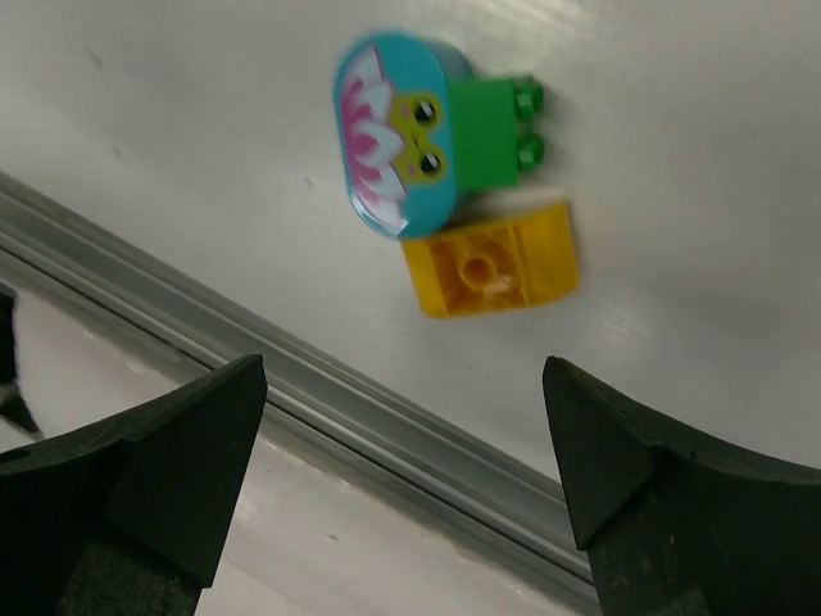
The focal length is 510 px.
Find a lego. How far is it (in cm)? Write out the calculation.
Location: (497, 266)
Edges: (415, 287), (573, 247)
Apparent size = √((573 − 415)² + (287 − 247)²) = 163 px
Physical size ≈ 5.9 cm
Distance = focal length × physical size / apparent size = 510 × 5.9 / 163 = 18.5 cm
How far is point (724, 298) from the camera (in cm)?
17.4
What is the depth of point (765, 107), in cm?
14.8
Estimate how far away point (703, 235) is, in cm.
16.8
